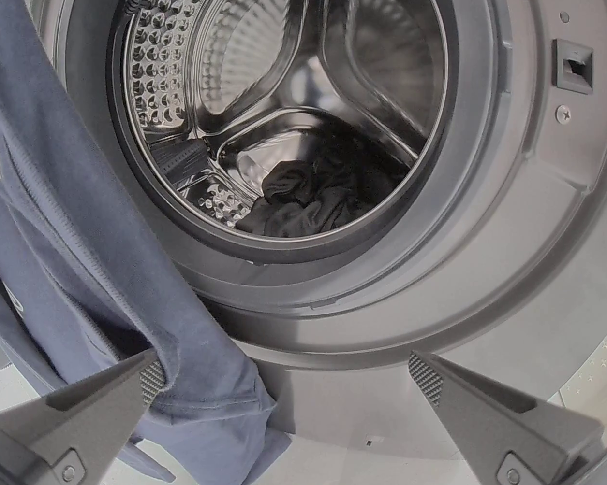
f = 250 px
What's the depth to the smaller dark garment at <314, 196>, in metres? 0.364 m, roughly.
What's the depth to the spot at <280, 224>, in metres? 0.316 m, roughly.
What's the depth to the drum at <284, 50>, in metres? 0.317 m, roughly.
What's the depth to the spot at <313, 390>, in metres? 0.233 m, roughly.
